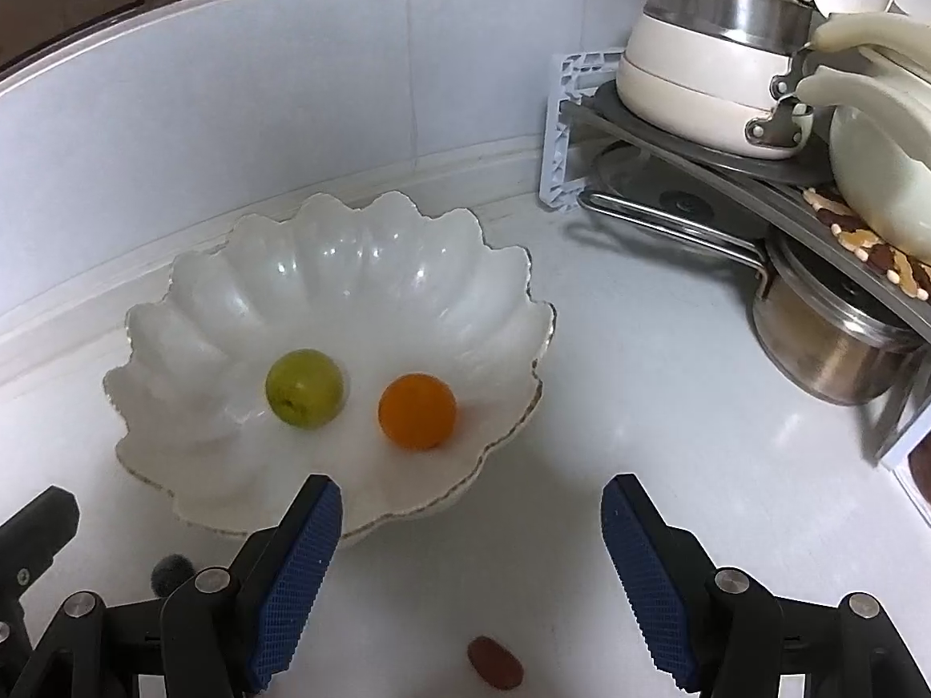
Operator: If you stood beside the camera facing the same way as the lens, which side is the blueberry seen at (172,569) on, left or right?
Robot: left
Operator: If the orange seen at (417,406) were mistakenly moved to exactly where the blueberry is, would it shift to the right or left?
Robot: left
